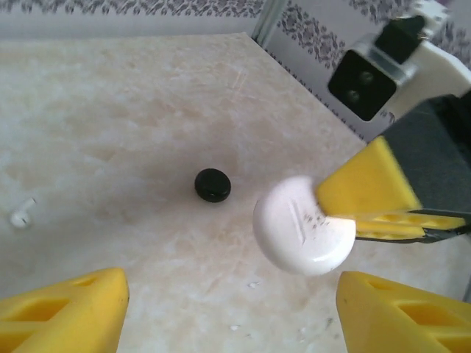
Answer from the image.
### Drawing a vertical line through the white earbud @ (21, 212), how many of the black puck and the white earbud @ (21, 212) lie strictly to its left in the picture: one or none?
none

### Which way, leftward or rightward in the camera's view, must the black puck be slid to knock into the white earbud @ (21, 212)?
leftward

